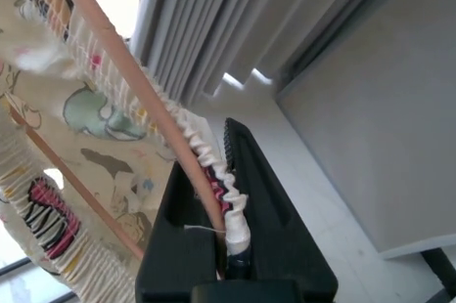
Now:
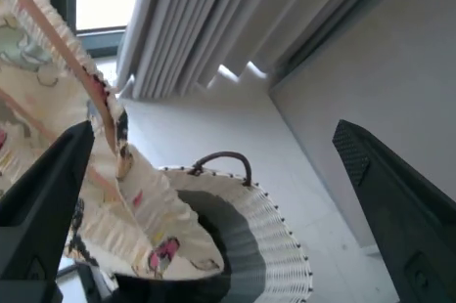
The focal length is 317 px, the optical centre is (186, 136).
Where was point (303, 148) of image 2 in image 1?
[313, 152]
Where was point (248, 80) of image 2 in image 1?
[253, 87]
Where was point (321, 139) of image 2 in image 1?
[330, 144]
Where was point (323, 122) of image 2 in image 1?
[332, 126]
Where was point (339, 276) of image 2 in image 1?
[357, 282]
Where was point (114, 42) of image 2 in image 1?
hidden
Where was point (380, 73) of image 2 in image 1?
[388, 74]
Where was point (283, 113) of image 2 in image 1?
[290, 119]
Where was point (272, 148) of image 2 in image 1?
[282, 154]
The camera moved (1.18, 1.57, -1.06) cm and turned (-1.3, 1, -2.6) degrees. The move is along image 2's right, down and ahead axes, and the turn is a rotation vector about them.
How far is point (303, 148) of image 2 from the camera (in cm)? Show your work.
Same point in image 1: (313, 152)
Lens distortion: small
With the camera's turn undone = (313, 152) rotated by (1.3, -1, 2.6) degrees = (306, 150)
Parallax in x = 306 - 303 = 3 px, too small to triangulate
Depth by eye ≈ 162.2 cm
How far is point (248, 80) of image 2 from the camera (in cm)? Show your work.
Same point in image 1: (253, 87)
Lens distortion: small
With the camera's turn undone = (253, 87) rotated by (1.3, -1, 2.6) degrees = (250, 83)
Parallax in y = 83 - 80 = 3 px, too small to triangulate
Depth by eye ≈ 166.8 cm
